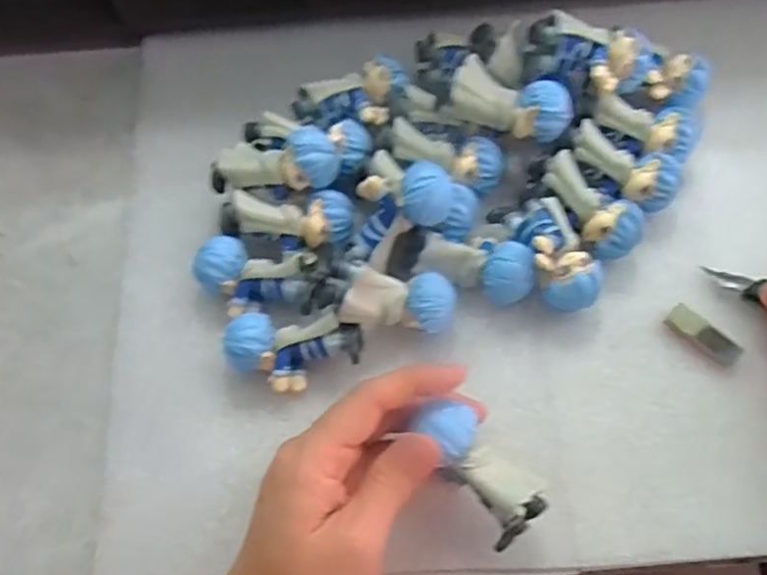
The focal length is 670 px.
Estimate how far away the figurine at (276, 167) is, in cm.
32.0
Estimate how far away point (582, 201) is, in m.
0.32
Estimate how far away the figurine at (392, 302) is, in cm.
30.9
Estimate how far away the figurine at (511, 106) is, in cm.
32.2
